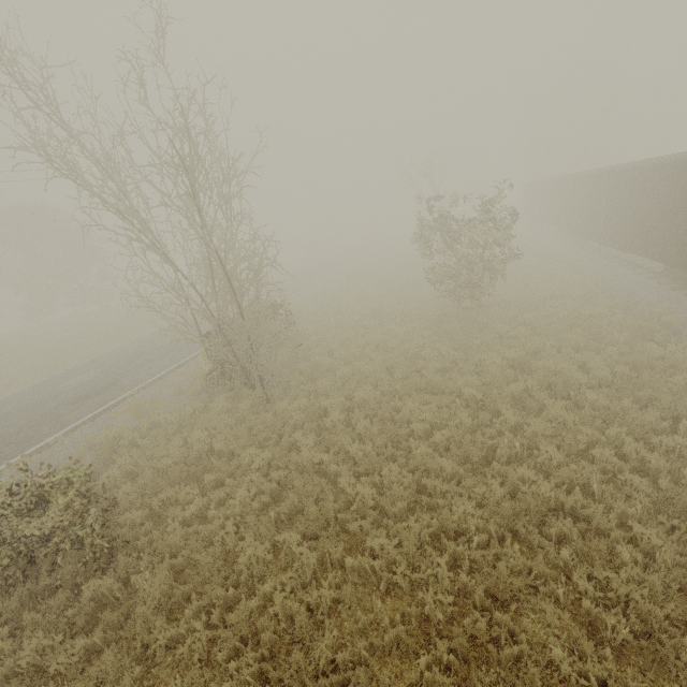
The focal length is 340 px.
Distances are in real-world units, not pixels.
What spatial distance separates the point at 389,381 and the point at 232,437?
5.11 metres

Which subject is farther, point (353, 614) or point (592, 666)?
point (353, 614)

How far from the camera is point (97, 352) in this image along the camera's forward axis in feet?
68.9

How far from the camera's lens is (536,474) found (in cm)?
712

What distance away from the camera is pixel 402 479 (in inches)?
267

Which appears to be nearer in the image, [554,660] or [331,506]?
[554,660]

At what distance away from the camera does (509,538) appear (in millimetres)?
5484

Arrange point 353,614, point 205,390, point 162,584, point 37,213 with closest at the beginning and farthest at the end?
point 353,614, point 162,584, point 205,390, point 37,213

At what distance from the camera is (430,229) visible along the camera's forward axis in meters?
16.0

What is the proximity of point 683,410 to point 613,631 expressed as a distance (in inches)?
224

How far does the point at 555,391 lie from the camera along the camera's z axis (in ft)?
30.5

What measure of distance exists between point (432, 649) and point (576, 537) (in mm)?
2793

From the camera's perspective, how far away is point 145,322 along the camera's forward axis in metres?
25.4

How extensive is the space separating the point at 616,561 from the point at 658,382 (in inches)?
235

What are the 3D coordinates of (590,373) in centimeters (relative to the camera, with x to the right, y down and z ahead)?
(712, 85, 988)

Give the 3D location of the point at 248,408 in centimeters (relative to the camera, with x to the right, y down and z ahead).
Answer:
(-307, 210, 1111)

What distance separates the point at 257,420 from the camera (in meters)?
10.2

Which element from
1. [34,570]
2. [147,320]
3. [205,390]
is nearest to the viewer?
[34,570]

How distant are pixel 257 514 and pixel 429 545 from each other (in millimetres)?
3594

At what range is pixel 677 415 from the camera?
8.06 m

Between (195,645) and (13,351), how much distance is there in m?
28.8

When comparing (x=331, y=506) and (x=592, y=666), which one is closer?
(x=592, y=666)

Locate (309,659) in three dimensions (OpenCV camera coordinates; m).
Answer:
(-0.43, 3.98, 4.32)
